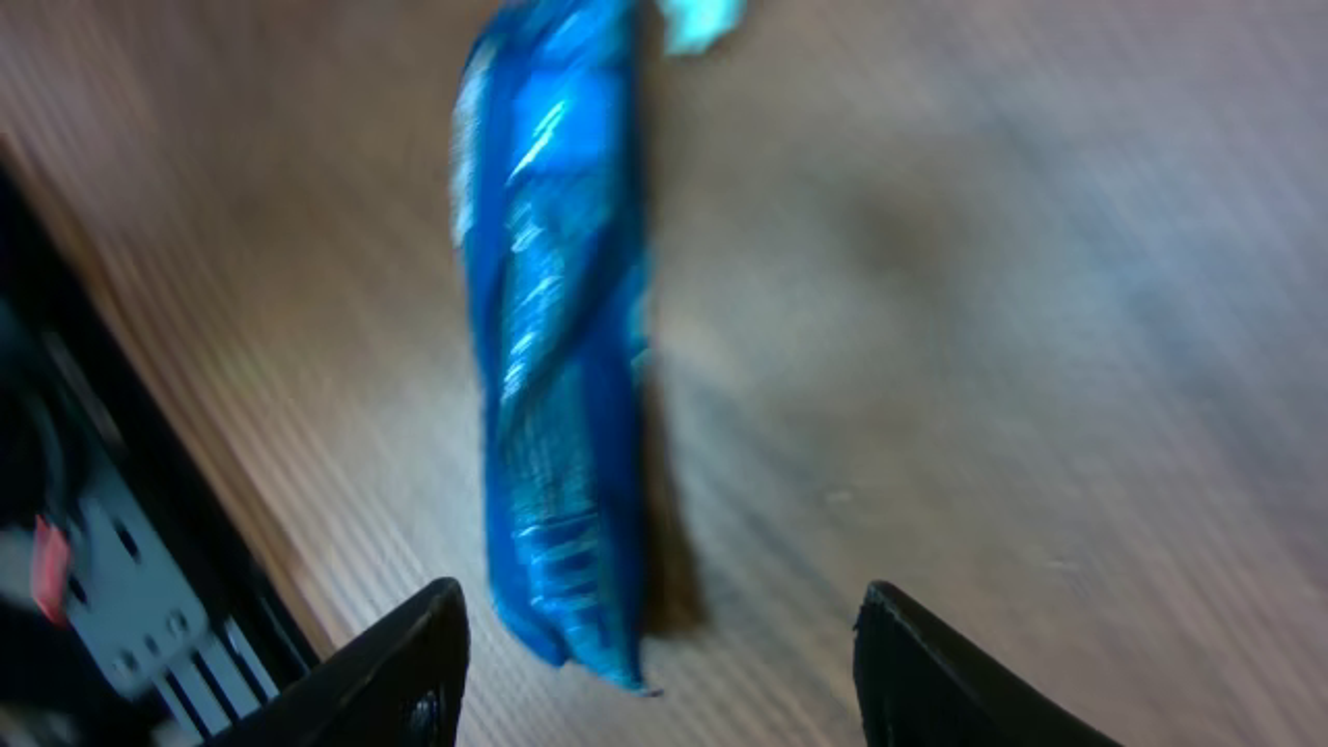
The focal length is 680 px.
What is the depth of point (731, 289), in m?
0.186
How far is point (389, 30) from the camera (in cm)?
21.0
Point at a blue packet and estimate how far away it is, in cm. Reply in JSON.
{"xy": [557, 333], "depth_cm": 17.2}
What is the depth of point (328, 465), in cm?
24.7
